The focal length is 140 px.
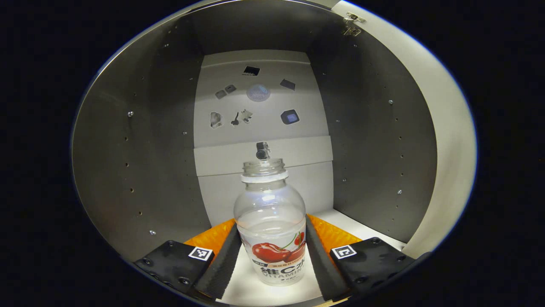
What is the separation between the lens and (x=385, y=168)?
18.2 cm

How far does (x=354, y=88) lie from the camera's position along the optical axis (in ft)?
0.73

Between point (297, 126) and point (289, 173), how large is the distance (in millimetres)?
141

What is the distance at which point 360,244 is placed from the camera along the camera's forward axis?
0.199 ft

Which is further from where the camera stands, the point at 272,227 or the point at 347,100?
the point at 347,100

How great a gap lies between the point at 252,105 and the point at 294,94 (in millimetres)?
127

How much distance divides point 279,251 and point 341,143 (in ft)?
0.97

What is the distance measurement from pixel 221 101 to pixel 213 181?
0.783 ft

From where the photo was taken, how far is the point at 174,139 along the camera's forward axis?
0.730 ft

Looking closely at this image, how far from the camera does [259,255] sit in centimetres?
9.2

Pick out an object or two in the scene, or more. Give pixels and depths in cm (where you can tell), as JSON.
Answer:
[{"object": "hinge", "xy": [350, 24]}, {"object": "clear uncapped bottle", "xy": [270, 226]}, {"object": "white back panel", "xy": [259, 123], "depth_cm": 34.5}, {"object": "white cabinet shelf", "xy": [340, 221], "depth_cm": 27.9}]

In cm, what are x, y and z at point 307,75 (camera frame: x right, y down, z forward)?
(10.5, -29.9, 37.4)

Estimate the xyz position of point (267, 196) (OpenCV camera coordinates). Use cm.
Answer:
(-0.6, 3.7, 10.7)

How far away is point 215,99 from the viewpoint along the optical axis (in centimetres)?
32.7

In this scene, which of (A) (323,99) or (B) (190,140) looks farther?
(A) (323,99)

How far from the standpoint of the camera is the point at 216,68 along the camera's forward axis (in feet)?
1.06

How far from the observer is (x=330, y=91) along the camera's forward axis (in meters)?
0.30

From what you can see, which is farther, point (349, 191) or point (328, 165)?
point (328, 165)
